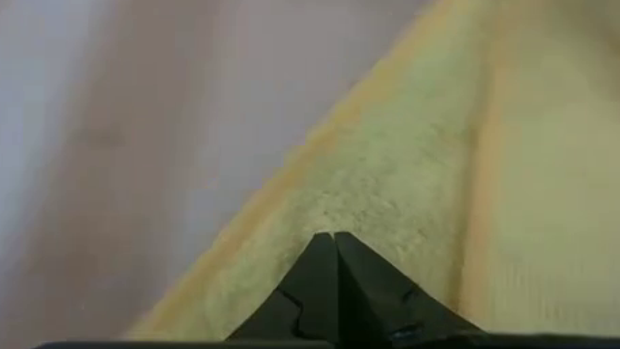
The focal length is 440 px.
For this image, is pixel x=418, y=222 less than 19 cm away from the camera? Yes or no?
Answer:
yes
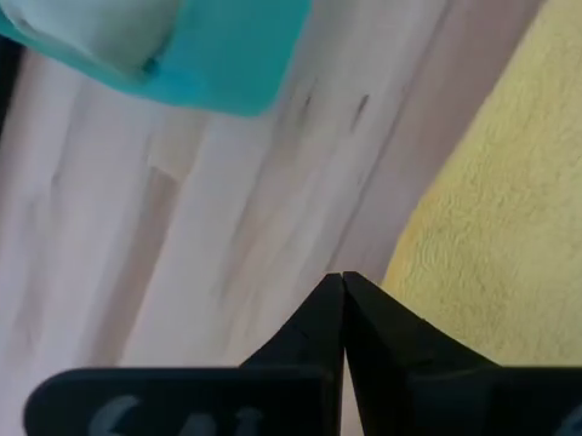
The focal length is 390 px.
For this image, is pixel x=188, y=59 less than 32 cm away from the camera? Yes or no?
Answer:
yes
